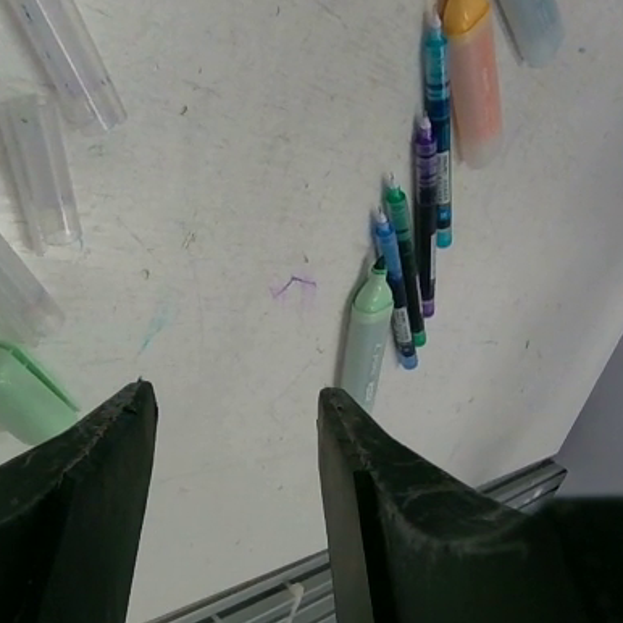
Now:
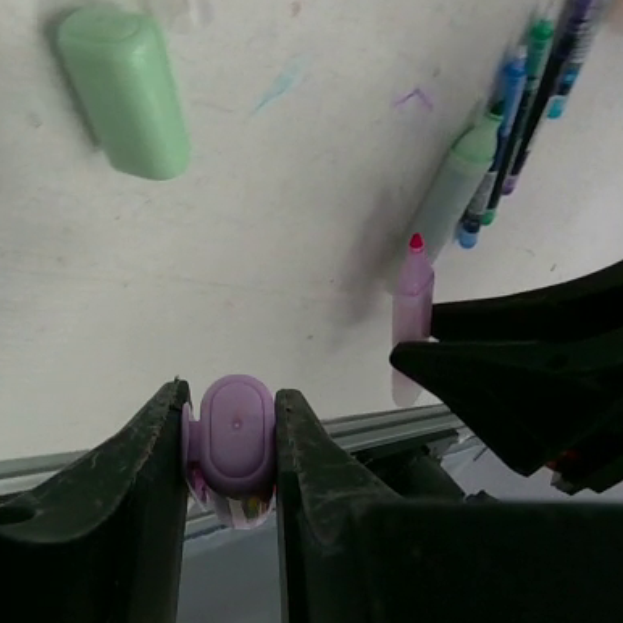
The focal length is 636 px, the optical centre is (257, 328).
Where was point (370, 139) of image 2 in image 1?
[264, 327]
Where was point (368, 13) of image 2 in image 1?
[216, 249]
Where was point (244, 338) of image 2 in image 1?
[210, 510]
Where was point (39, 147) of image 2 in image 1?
out of view
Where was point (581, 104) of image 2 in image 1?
[472, 222]
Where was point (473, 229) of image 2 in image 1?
[410, 353]
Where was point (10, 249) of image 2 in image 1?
out of view
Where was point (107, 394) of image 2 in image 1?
hidden
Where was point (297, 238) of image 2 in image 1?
[228, 420]
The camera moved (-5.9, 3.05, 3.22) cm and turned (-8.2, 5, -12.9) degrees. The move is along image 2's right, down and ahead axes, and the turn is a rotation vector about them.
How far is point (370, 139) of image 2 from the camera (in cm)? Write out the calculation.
Match in image 1: (264, 327)
Lens distortion: small
Corrected for the turn = (264, 327) rotated by (8.2, -5, 12.9) degrees = (219, 231)
Parallax in x = 219 - 370 = -151 px
Pixels from centre = 219 - 257 = -38 px
Depth = (focal length * move right - pixels from centre * move ahead) / parallax = (636 * (-5.9) - (-38) * 3.22) / (-151) = (-3752.4 - (-122.36)) / (-151) = -3630.04 / (-151) = 24.0 cm
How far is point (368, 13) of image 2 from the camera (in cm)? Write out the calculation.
Match in image 1: (216, 249)
Lens distortion: small
Corrected for the turn = (216, 249) rotated by (8.2, -5, 12.9) degrees = (188, 140)
Parallax in x = 188 - 368 = -180 px
Pixels from centre = 188 - 257 = -69 px
Depth = (focal length * move right - pixels from centre * move ahead) / parallax = (636 * (-5.9) - (-69) * 3.22) / (-180) = (-3752.4 - (-222.18)) / (-180) = -3530.22 / (-180) = 19.6 cm
